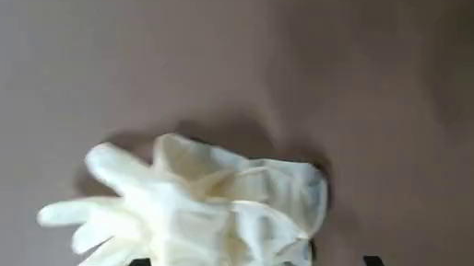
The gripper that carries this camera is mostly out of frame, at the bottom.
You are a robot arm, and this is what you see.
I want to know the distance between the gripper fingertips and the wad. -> 5.0 cm
